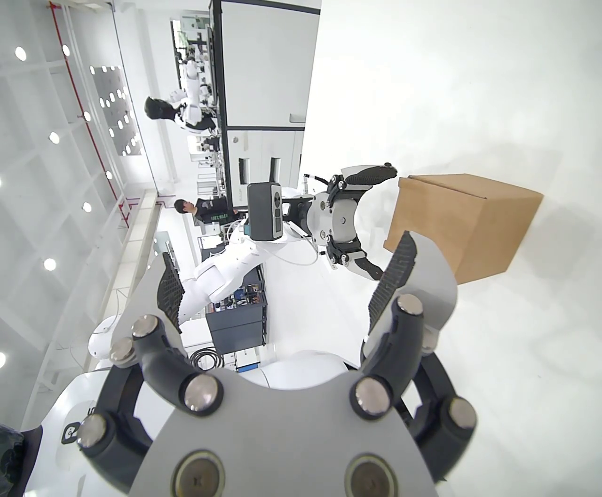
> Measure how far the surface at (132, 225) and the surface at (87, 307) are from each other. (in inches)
Just about 85.0 in.
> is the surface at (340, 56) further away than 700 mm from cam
no
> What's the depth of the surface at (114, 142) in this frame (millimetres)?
Roughly 5213 mm.
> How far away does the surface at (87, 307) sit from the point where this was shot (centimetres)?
417.2 cm or so.
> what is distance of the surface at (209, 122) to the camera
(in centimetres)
Looks like 211.3 cm.
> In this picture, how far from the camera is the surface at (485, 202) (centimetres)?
About 15.5 cm.
